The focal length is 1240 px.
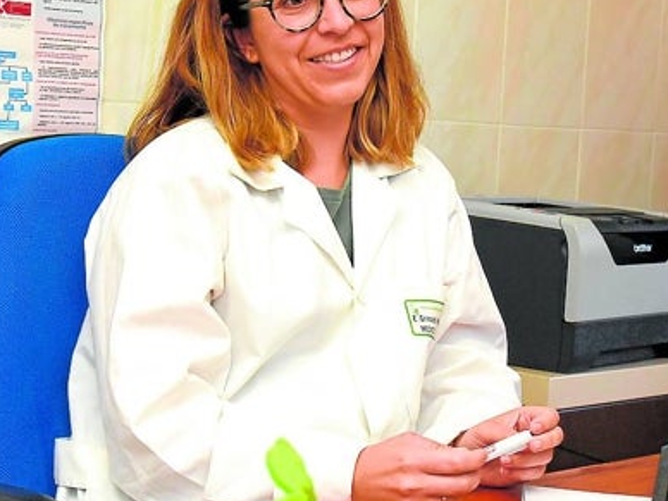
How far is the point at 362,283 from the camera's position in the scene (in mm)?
1518

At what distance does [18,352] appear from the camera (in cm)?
134

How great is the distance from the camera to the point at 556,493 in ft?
4.28

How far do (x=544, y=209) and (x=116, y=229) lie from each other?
1216 mm

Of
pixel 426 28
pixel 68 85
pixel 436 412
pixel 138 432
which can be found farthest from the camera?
pixel 426 28

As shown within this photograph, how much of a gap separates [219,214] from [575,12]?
169 cm

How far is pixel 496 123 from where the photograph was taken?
2.76m

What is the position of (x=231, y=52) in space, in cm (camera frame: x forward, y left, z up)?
(161, 13, 26)

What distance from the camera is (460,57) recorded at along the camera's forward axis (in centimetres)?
267

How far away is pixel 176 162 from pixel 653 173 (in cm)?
199

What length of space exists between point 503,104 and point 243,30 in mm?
1290

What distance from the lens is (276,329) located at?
1432 mm

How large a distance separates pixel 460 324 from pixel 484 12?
48.6 inches

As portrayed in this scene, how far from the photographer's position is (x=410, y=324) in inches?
59.8

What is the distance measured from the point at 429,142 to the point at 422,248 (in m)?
1.06

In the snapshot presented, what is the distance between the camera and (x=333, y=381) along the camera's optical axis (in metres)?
1.47

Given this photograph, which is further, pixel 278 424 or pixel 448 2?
pixel 448 2

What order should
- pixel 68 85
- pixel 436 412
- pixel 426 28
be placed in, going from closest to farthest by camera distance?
pixel 436 412, pixel 68 85, pixel 426 28

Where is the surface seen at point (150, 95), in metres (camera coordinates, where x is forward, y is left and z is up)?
(1.60, 0.24, 0.20)

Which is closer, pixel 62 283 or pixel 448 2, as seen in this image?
pixel 62 283

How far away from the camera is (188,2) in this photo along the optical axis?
160 centimetres

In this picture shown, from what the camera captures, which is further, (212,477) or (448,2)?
(448,2)

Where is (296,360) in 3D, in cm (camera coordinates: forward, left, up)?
(146, 4, -13)
